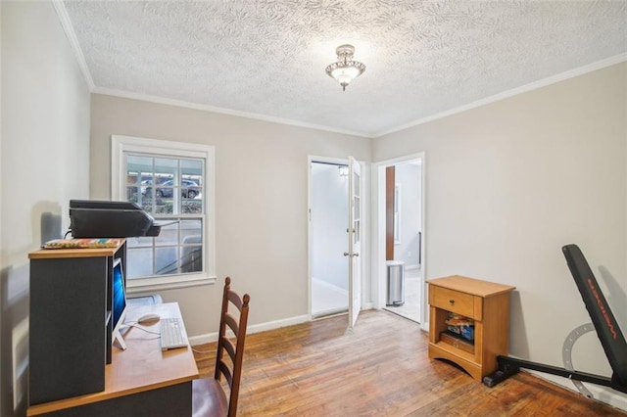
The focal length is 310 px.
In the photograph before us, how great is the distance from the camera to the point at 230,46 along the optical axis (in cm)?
211

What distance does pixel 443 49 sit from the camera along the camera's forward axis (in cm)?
213

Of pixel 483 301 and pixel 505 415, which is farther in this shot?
pixel 483 301

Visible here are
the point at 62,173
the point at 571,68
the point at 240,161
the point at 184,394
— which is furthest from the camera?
the point at 240,161

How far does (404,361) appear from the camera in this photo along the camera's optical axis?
2.93m

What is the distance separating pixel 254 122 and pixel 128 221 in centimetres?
227

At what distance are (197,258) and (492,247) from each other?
9.82ft

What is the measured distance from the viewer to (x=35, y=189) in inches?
55.7

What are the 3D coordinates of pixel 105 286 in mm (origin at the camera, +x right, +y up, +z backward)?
(-790, -296, -1182)

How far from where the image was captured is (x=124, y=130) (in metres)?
2.94

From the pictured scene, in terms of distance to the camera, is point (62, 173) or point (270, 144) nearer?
point (62, 173)

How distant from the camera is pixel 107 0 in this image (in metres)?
1.66

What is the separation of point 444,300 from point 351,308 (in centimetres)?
115

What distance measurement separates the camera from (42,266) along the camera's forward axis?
110cm

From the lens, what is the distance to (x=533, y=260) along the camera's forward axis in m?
2.70

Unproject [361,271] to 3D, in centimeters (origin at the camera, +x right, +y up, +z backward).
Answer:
(68, -89, -437)

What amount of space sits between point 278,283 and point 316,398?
1.56 meters

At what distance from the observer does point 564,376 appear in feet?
7.55

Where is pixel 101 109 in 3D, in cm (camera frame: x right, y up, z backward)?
(-194, 91, -285)

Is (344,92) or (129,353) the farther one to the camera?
(344,92)

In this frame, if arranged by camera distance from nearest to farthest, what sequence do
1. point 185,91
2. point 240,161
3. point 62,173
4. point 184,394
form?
1. point 184,394
2. point 62,173
3. point 185,91
4. point 240,161

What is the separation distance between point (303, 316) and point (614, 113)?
11.5 ft

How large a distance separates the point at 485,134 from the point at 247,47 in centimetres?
239
